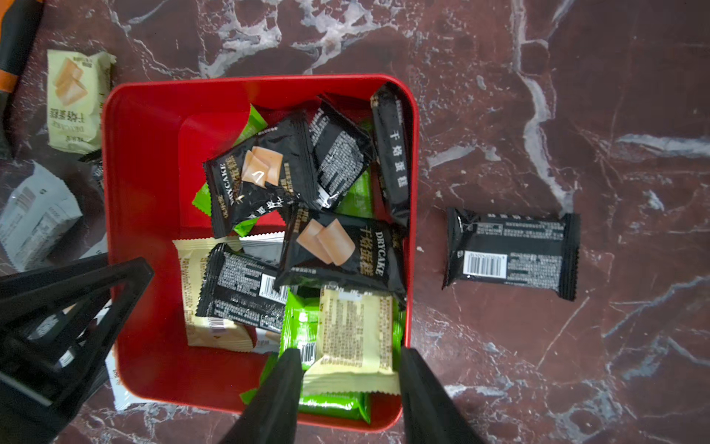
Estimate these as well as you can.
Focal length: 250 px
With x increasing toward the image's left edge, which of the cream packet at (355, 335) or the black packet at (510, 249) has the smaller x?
the black packet
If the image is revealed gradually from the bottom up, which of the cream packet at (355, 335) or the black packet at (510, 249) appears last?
the black packet
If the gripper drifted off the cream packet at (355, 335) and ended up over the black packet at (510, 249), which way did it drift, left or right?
right
